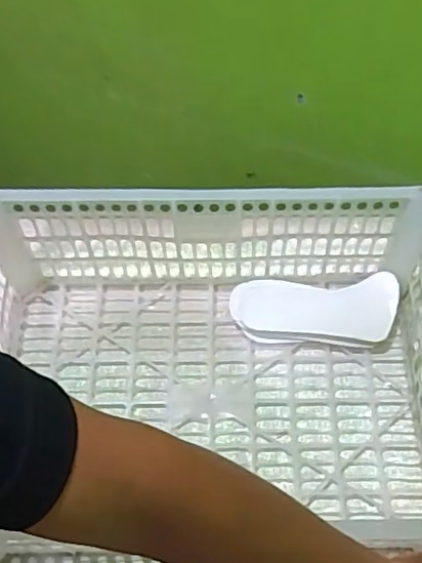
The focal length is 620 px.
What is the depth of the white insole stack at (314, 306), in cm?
66.7
